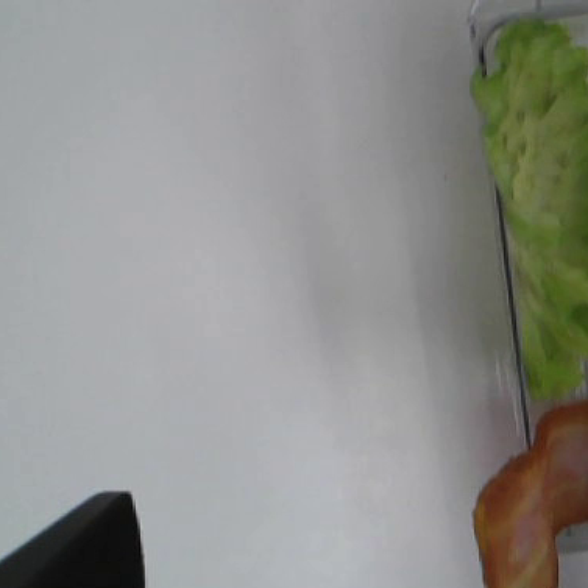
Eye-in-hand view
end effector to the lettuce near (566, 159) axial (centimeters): 16
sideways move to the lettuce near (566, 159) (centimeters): right 6
